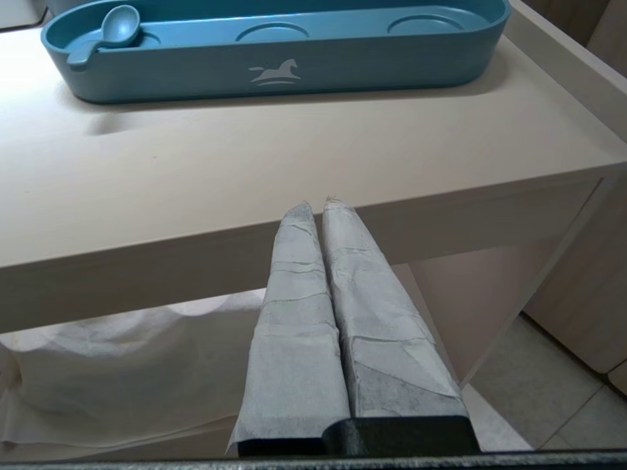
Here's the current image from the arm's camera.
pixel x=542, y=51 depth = 39 centimeters
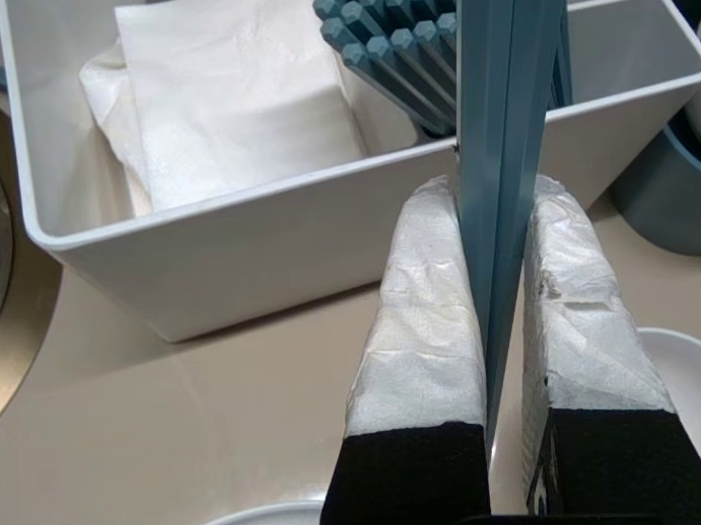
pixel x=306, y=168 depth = 30 centimeters
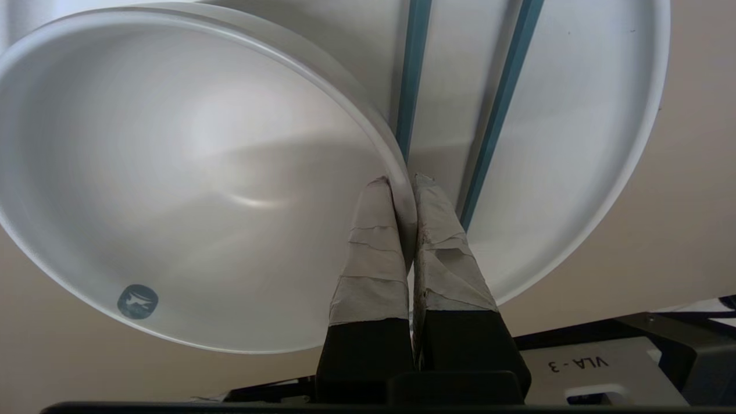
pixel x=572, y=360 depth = 39 centimeters
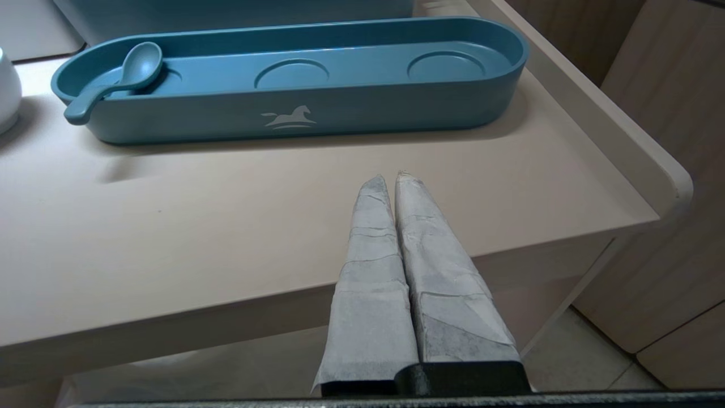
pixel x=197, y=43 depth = 36 centimeters
